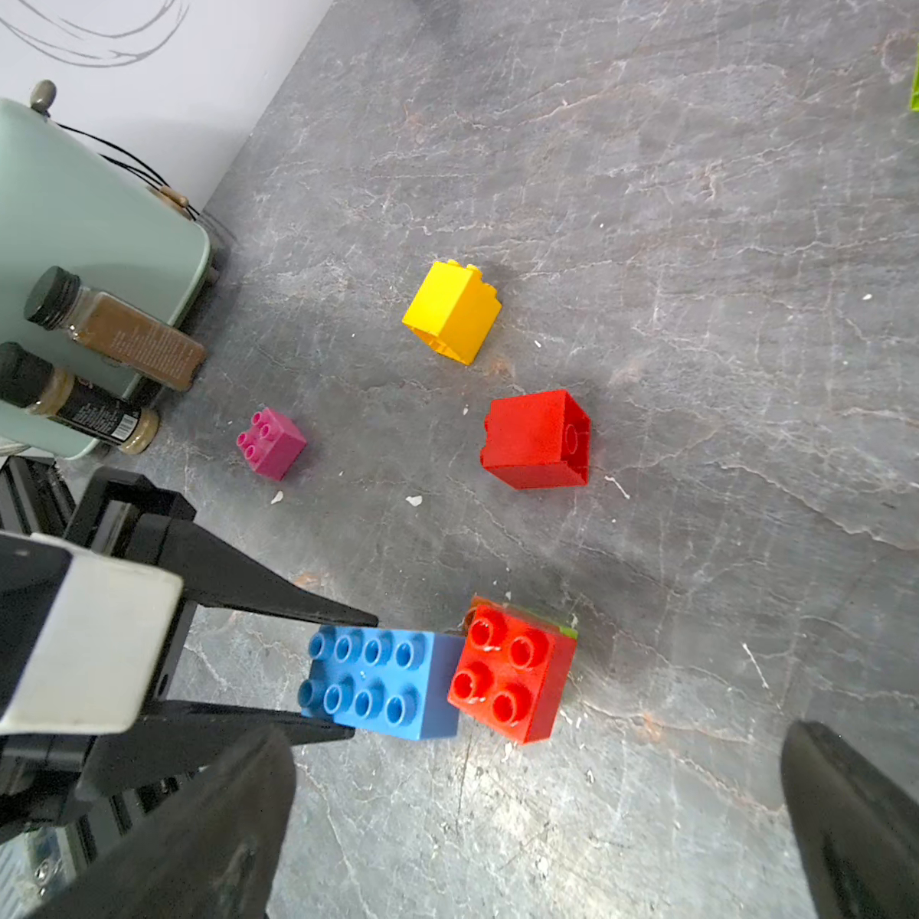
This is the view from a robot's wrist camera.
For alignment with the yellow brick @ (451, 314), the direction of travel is left.
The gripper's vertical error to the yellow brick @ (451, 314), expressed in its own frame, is 29 mm up.
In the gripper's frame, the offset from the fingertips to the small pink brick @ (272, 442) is 172 mm left, 51 mm down and 235 mm forward.
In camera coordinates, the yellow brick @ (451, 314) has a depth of 275 mm.
